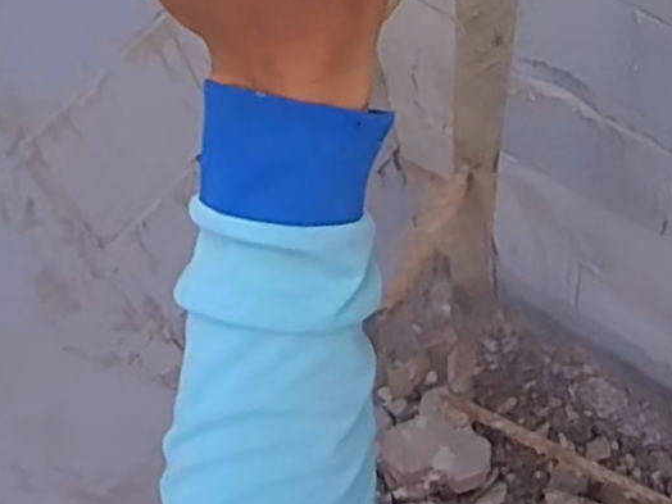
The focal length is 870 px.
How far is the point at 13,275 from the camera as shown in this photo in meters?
0.990

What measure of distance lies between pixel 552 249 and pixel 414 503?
547 millimetres

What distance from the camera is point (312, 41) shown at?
0.280 m

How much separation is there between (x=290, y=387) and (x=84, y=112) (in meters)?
0.660

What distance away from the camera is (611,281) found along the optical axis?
1.412 metres

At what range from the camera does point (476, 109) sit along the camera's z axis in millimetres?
670

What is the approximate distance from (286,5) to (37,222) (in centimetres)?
76.3

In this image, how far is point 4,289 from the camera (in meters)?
0.993

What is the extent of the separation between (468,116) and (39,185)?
0.476m

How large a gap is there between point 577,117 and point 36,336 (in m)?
0.693

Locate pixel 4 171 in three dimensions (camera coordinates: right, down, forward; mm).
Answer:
(-303, -76, 912)

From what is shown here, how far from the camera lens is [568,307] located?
63.58 inches

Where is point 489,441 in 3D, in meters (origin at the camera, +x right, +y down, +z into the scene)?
(0.295, 0.363, 1.629)

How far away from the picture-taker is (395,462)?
1.626 meters

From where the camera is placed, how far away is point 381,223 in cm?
160.5

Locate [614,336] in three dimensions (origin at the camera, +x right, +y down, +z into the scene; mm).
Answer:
(532, 163, 1586)

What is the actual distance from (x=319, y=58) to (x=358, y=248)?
0.071m

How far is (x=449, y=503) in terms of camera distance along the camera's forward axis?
1.612 meters
